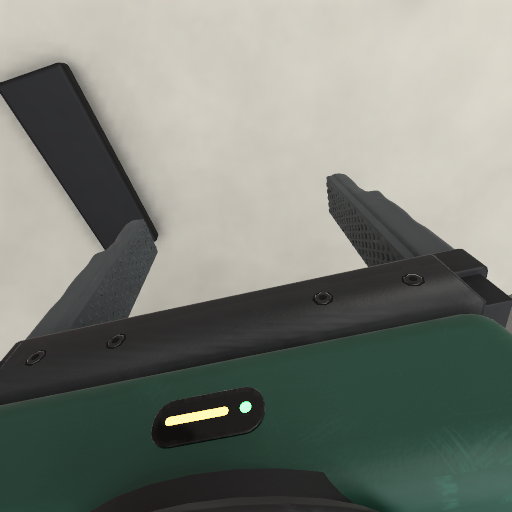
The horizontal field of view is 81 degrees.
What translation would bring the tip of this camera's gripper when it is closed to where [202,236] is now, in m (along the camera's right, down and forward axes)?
(-0.054, 0.001, 0.183)

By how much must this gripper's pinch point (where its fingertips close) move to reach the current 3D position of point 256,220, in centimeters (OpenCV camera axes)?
(1.2, -1.9, 18.2)

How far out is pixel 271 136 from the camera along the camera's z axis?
0.319 m

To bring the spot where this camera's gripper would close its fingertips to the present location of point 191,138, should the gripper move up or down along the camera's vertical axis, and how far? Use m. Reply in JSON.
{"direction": "up", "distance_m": 0.096}

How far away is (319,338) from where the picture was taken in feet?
0.200

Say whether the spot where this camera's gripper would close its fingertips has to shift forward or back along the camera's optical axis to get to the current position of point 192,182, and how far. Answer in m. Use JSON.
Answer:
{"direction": "forward", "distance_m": 0.148}

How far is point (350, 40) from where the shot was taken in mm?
286

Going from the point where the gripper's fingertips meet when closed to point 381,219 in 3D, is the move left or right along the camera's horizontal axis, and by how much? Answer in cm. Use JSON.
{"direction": "right", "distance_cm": 6.0}

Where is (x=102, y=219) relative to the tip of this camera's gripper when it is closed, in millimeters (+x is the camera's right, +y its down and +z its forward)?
(-152, -14, 135)

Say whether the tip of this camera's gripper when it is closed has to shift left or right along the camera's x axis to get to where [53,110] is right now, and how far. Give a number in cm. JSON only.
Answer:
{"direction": "left", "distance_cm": 16.7}

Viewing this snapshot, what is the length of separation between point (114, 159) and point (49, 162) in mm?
58

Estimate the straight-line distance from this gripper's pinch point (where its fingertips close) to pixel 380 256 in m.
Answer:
0.095

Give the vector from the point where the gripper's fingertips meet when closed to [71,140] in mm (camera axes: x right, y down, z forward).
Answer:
(-160, -82, 93)

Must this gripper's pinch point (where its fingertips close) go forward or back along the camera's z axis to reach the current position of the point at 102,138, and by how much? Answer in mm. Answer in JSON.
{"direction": "forward", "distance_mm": 99}

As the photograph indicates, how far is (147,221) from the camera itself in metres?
0.330

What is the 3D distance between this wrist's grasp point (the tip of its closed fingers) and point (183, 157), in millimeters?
168

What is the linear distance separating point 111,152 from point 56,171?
55 mm

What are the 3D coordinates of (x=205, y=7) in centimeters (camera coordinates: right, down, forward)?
(-4.3, -21.3, 25.7)

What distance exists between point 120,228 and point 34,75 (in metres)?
0.148

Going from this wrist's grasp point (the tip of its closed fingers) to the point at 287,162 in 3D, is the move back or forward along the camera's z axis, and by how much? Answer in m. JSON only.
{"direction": "forward", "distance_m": 0.152}
